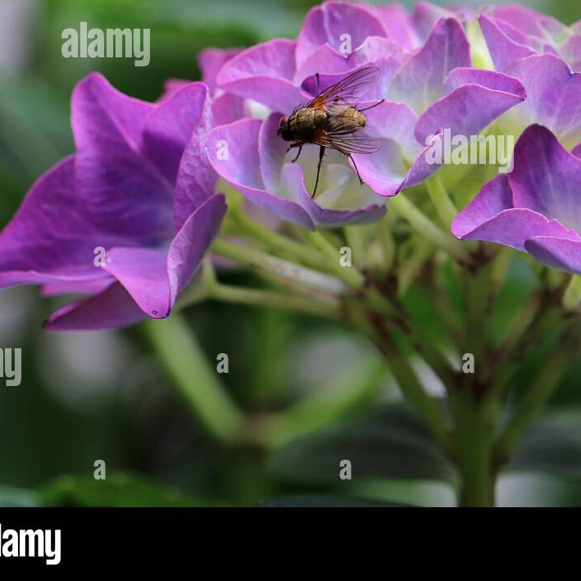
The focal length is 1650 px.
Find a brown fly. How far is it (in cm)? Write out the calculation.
Pixel: (332, 120)
Endpoints: (294, 161), (378, 70)
Size in the image = √((378 − 294)² + (161 − 70)²) = 124 px
Actual size ≈ 1.1 cm
Depth = focal length × actual size ÷ size in the image = 1650 × 1.1 ÷ 124 = 14.6 cm
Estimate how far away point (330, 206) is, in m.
0.144
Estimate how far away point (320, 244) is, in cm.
14.6
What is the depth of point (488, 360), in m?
0.152
